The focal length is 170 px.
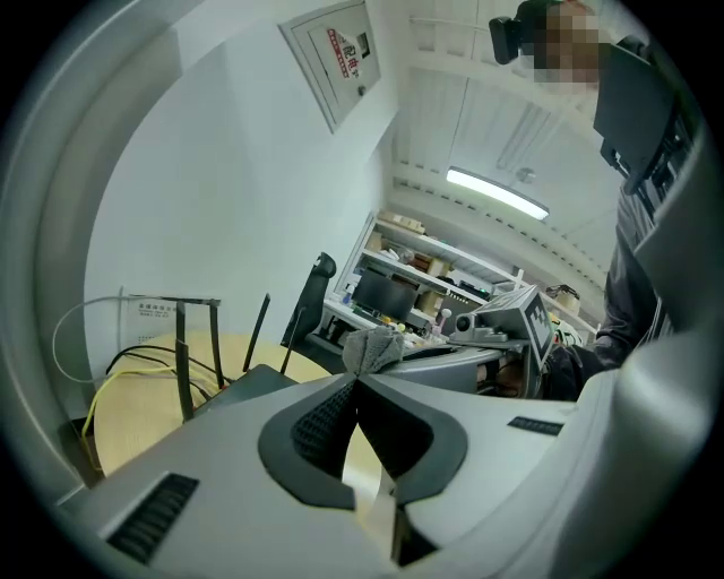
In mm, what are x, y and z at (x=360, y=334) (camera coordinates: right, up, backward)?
(0, -37, -129)

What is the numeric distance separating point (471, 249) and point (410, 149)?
200.6 cm

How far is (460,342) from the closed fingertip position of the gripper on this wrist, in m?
0.112

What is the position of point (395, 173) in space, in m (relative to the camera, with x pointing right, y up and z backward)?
(0.562, 1.786, -2.370)

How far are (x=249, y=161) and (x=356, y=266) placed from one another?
1936mm

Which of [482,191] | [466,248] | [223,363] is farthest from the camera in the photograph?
[466,248]

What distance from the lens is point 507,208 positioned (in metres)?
2.018

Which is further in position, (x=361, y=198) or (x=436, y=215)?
(x=436, y=215)

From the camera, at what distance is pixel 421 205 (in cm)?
261.7

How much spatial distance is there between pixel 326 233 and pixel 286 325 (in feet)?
1.996

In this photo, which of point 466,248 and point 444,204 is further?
point 466,248

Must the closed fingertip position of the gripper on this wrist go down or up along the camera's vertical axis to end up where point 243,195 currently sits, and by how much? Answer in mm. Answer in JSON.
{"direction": "up", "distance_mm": 334}

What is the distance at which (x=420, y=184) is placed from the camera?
99.87 inches

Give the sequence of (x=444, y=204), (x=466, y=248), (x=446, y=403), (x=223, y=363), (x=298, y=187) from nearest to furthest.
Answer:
(x=446, y=403) → (x=223, y=363) → (x=298, y=187) → (x=444, y=204) → (x=466, y=248)

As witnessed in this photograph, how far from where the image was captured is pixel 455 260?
2.121 meters

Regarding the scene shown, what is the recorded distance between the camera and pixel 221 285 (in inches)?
18.87

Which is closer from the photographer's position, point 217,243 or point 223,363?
point 223,363

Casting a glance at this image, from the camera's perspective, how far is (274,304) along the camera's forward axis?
0.798 m

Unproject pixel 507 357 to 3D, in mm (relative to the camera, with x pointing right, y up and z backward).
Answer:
(119, -58, -106)

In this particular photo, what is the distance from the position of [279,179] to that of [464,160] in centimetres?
236.2

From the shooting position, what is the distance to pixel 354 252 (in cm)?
225.3

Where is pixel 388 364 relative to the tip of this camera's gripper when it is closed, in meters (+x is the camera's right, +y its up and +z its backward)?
(0.013, -0.002, -0.005)

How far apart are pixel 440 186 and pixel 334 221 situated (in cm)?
224.8

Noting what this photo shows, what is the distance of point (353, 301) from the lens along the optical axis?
6.257ft

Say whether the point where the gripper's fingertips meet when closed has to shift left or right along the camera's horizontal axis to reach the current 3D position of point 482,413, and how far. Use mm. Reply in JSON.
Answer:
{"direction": "right", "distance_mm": 41}

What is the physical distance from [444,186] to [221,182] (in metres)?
2.896

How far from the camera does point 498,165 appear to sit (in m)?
1.473
